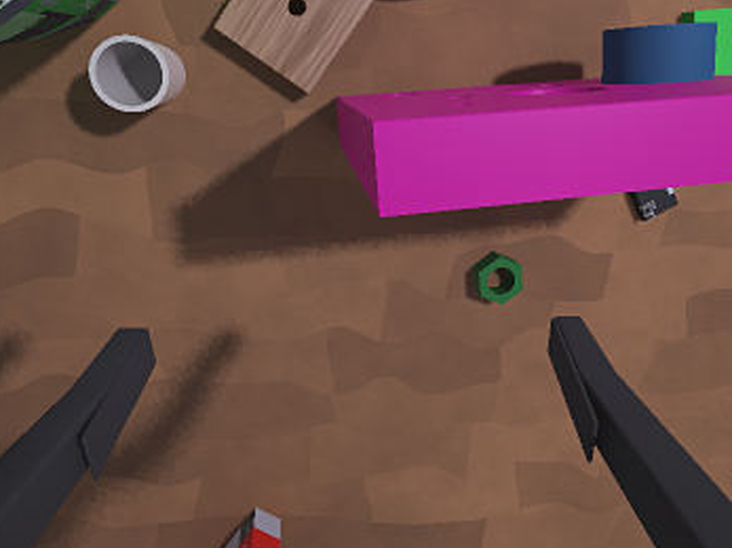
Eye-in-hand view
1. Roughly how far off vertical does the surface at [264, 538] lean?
0°.
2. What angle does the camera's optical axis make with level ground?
71°.
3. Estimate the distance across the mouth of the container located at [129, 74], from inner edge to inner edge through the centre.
2.7 cm.
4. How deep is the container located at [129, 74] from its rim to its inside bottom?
4.5 cm.
